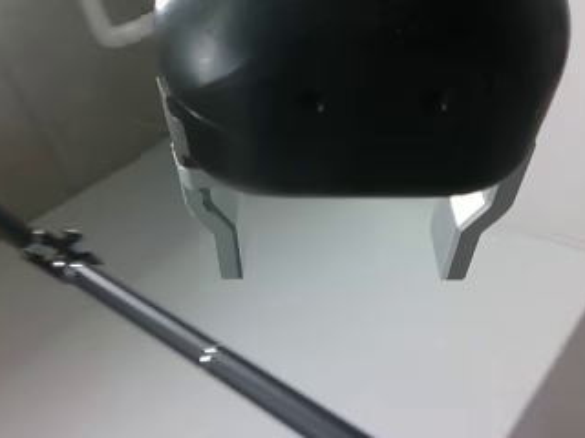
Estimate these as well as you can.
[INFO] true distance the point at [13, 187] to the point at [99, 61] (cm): 58
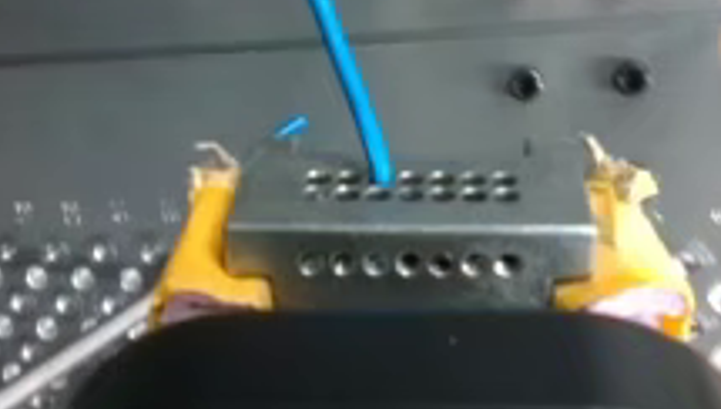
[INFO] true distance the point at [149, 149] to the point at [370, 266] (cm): 23
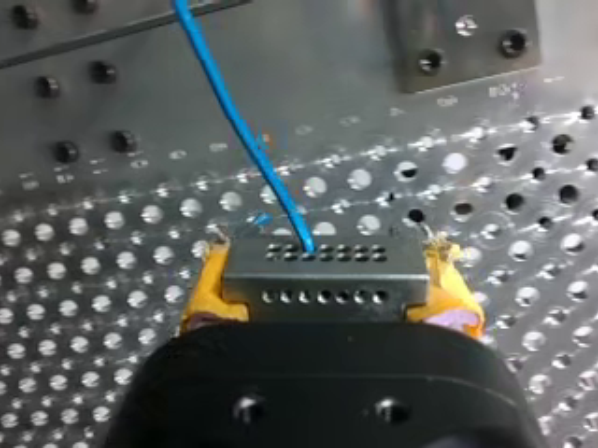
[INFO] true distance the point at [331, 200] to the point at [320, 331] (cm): 16
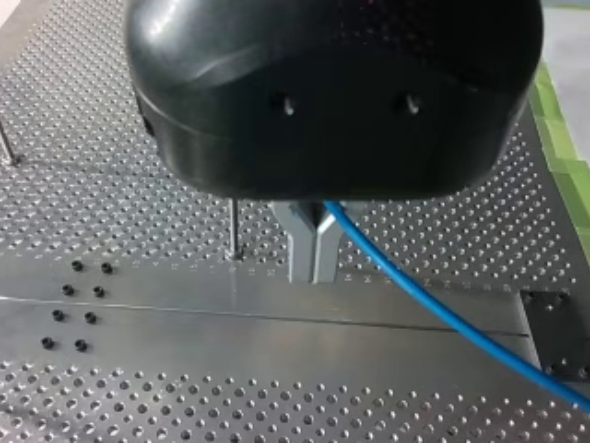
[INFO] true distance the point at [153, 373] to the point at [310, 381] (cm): 14
